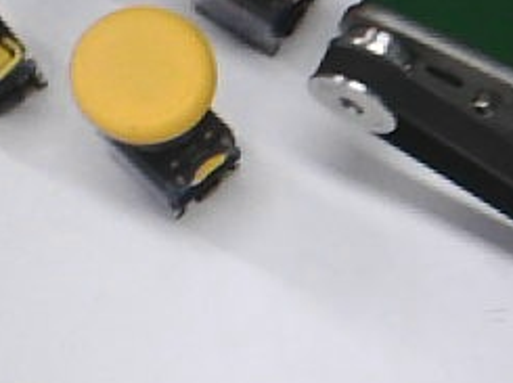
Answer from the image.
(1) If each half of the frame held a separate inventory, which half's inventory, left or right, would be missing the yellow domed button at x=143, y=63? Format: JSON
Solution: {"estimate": "right"}
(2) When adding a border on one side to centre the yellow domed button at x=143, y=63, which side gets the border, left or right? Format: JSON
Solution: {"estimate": "left"}
